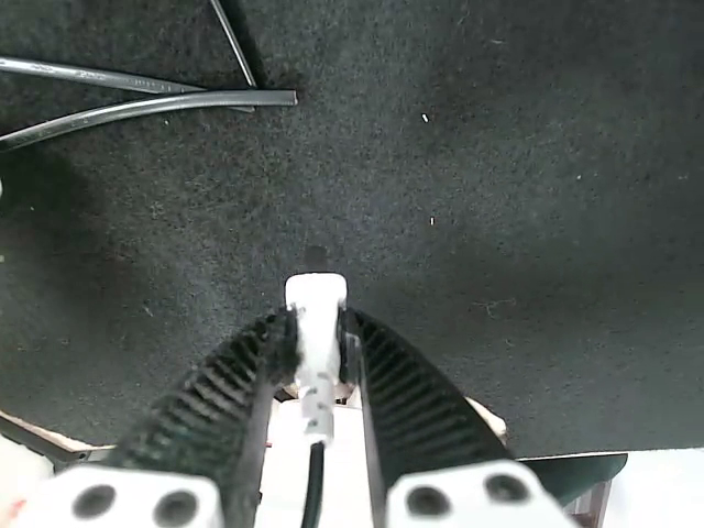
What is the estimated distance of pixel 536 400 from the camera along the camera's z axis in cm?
22.8

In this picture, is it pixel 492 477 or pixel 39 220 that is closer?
pixel 492 477

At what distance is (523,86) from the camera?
146 mm

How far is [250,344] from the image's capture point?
114mm

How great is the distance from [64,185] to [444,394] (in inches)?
6.09

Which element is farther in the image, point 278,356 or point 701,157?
point 701,157

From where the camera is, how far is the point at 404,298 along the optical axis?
0.20 metres

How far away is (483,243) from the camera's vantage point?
18.0 centimetres

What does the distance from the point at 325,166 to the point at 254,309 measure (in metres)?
0.07

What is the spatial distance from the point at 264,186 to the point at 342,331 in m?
0.07

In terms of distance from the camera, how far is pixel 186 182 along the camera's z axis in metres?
0.17

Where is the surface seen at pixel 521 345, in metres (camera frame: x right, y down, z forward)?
(0.073, 0.037, 0.208)

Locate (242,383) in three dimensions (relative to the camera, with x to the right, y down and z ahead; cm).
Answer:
(-2.1, 2.6, 10.1)

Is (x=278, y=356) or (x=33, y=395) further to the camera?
(x=33, y=395)

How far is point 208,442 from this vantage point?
0.09 meters

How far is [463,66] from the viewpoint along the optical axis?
144 mm

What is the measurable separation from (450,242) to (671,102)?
78 mm

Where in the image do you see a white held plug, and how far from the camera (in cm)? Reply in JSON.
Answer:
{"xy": [316, 303], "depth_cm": 13.2}
